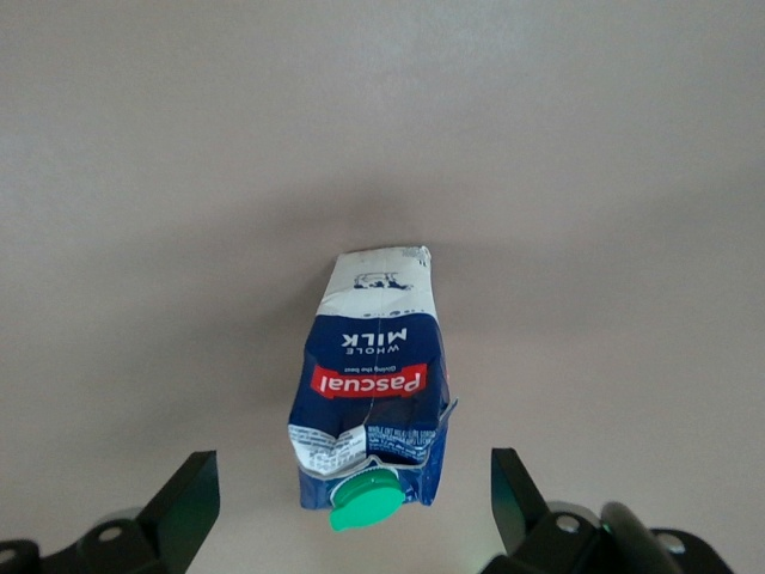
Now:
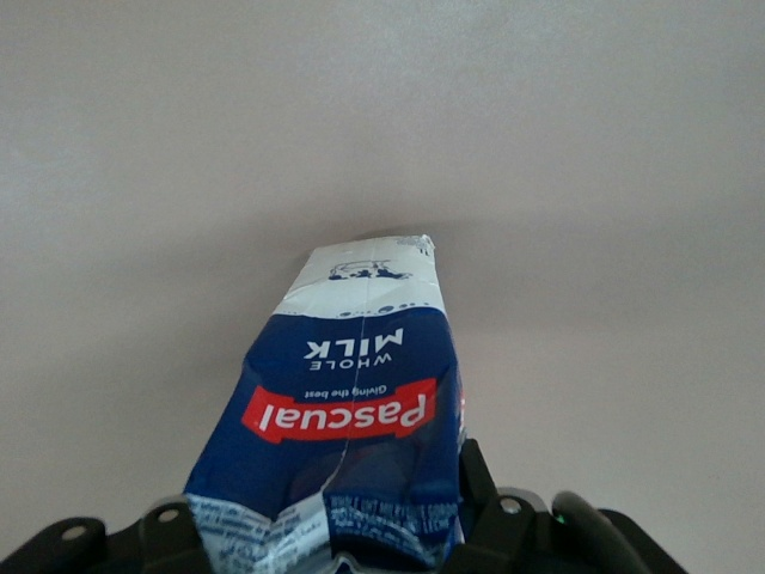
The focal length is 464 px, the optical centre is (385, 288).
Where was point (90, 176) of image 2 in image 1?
[155, 228]
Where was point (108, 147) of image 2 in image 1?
[170, 206]
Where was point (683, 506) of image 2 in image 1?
[637, 493]
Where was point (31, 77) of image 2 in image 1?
[112, 153]
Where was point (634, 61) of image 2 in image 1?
[590, 142]
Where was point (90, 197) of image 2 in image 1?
[154, 245]
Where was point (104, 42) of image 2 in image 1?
[171, 126]
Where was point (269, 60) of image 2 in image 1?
[301, 140]
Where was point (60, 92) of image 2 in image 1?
[134, 164]
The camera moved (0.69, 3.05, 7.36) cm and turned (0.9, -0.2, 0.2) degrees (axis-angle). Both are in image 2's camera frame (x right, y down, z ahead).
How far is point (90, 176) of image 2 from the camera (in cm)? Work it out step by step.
In image 1: (155, 228)
Lens distortion: small
Corrected for the turn = (155, 228) rotated by (-0.9, 0.2, -0.2) degrees = (157, 236)
Shift in x = 157 − 90 = 67 px
Pixels from centre = 157 − 385 = -228 px
Depth = (focal length × move right − pixels from centre × move ahead) / shift = (464 × 0.69 − (-228) × 7.36) / 67 = (320.16 − (-1678.08)) / 67 = 1998.24 / 67 = 29.8 cm
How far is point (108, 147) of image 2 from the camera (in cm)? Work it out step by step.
In image 1: (170, 206)
Lens distortion: small
Corrected for the turn = (170, 206) rotated by (-0.9, 0.2, -0.2) degrees = (172, 214)
Shift in y = 214 − 147 = 67 px
Pixels from centre = 214 − 288 = -74 px
Depth = (focal length × move down − pixels from centre × move ahead) / shift = (464 × 3.05 − (-74) × 7.36) / 67 = (1415.2 − (-544.64)) / 67 = 1959.84 / 67 = 29.3 cm
